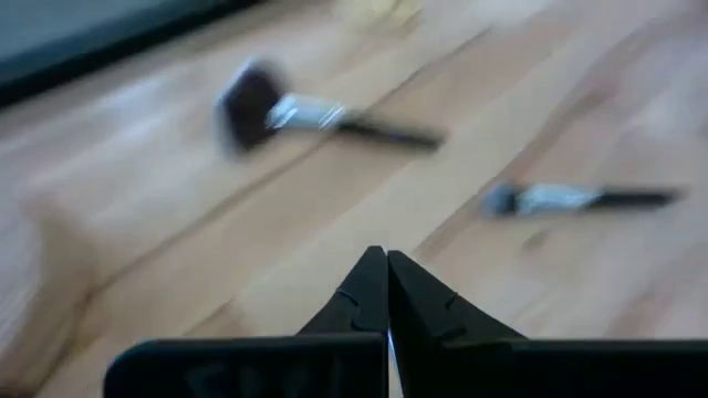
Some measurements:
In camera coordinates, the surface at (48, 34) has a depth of 239 millimeters.
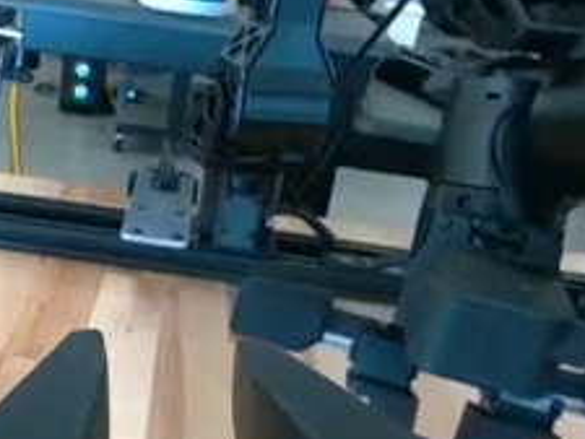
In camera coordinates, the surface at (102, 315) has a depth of 522 millimeters.
